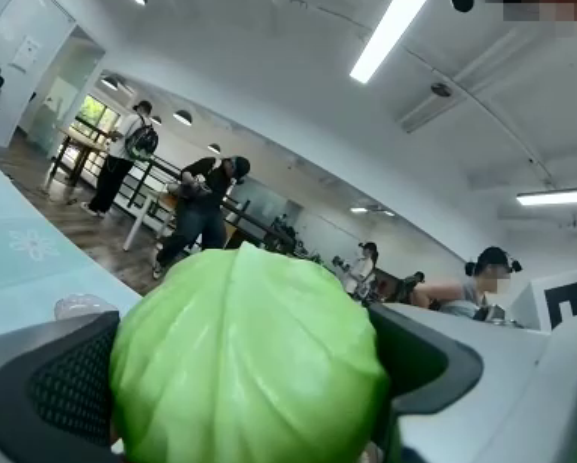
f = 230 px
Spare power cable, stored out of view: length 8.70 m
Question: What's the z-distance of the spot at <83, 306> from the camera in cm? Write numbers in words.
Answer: thirty-seven centimetres

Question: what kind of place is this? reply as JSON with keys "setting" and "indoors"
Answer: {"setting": "large workshop or office-like room", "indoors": true}

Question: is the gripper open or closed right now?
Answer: The jaws are open, spread around a green object between them.

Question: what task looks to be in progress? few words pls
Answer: Grasping a green, cabbage-like object

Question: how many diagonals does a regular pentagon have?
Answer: A regular pentagon has five diagonals.

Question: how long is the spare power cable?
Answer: The spare power cable is 8.70 m long.

